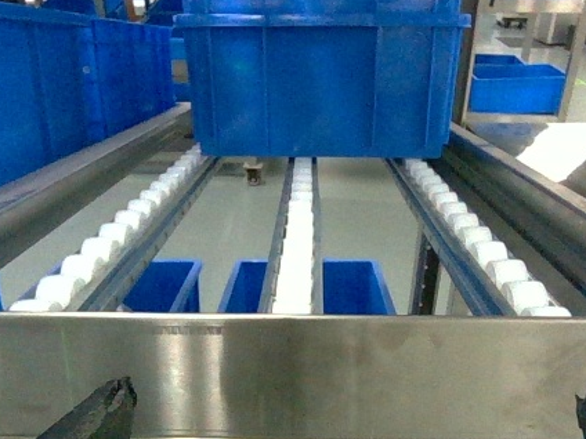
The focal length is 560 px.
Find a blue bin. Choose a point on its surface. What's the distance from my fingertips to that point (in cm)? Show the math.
Where the fingertips would meet: at (353, 394), depth ≈ 10.1 cm
Blue bin: at (284, 84), depth ≈ 68.1 cm
Forward = object depth − fingertip depth = 68.1 − 10.1 = 58.0 cm
Right of the fingertips ≈ -3.3 cm
Down from the fingertips ≈ -24.9 cm
Total distance = √(forward² + right² + down²) = √(58.0² + (-3.3)² + (-24.9)²) = 63.2 cm
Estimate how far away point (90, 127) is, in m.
0.749
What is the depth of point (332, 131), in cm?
70.3
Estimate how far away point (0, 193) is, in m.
0.453
